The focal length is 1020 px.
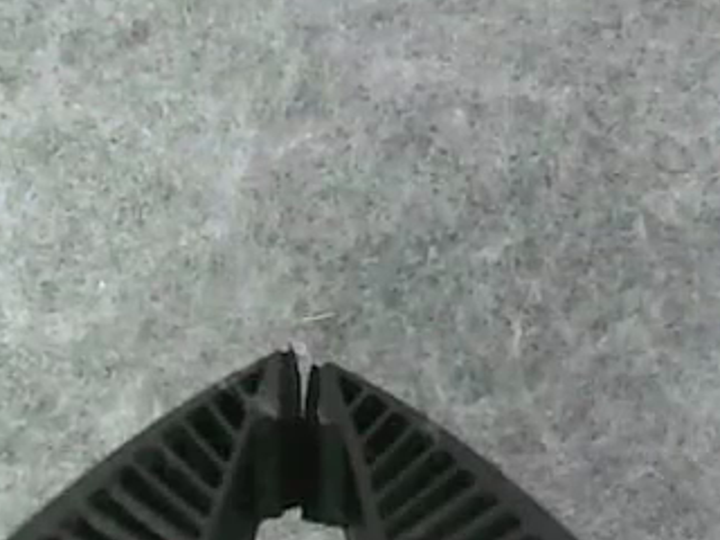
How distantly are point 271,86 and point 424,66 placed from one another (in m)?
0.026

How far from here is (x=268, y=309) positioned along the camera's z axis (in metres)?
0.164

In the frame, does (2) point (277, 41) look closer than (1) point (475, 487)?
No

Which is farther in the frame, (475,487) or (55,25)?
(55,25)

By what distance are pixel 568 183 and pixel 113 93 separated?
77 millimetres

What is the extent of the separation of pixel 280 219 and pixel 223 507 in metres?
0.069

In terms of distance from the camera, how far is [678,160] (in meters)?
0.167

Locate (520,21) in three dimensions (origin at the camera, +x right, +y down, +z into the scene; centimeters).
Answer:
(2.7, -4.2, 17.0)

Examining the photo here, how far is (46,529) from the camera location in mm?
96

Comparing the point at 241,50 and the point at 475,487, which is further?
the point at 241,50

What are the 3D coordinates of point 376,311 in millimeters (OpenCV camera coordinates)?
(3, 7, 164)

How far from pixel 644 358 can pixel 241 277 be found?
0.065m

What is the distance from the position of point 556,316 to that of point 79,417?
3.03 inches

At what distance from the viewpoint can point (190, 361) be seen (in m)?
0.163

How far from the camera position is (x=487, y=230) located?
0.543ft

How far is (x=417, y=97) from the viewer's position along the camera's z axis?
0.552ft

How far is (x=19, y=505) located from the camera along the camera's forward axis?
160mm

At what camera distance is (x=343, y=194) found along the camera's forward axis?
0.545 ft

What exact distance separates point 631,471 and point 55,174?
0.104 meters

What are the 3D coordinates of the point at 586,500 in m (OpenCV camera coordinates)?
(0.035, 0.035, 0.160)

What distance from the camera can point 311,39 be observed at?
170mm
